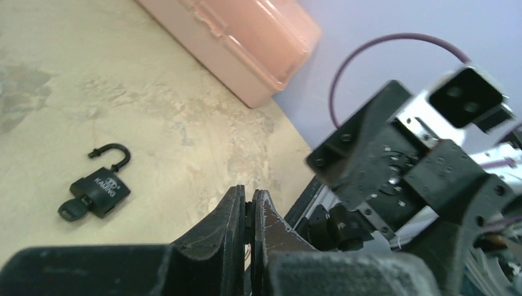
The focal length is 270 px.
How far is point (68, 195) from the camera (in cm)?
33.8
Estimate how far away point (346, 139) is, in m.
0.208
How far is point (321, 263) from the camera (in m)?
0.032
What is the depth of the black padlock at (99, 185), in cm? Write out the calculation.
True span: about 5.4 cm
Edges: (85, 177), (123, 198)
Span in pixels = sqrt((123 - 85)^2 + (198 - 177)^2) = 43 px
Distance = focal length * true span / span in pixels = 270 * 5.4 / 43 = 33.9 cm
